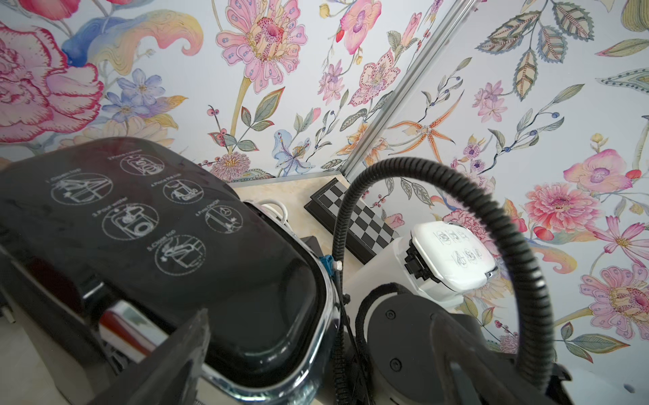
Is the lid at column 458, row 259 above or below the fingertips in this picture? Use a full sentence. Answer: The lid at column 458, row 259 appears above the fingertips in the picture.
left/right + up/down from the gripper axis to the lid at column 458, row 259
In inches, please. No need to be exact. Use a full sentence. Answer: The alignment correction needed for the lid at column 458, row 259 in the end effector's frame is 7 in to the right and 5 in down.
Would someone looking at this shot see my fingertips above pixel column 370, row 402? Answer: Yes.
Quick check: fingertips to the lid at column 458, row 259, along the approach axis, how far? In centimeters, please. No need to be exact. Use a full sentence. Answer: Along where the gripper points, the separation between its tips and the lid at column 458, row 259 is 17 cm.
